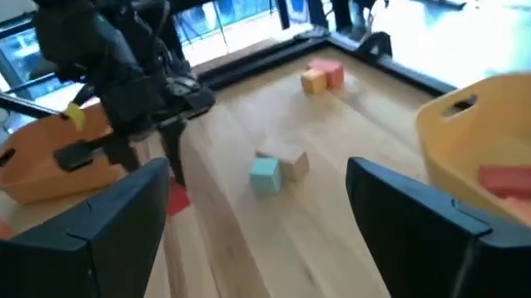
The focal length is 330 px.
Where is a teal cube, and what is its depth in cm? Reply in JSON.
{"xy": [266, 173], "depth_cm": 38.6}
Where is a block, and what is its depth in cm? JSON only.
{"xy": [291, 155], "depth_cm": 40.0}
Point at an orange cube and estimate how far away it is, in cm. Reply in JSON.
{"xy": [328, 66], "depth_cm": 56.4}
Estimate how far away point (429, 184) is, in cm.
34.5
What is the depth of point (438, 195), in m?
0.077
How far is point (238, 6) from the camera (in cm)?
344.2
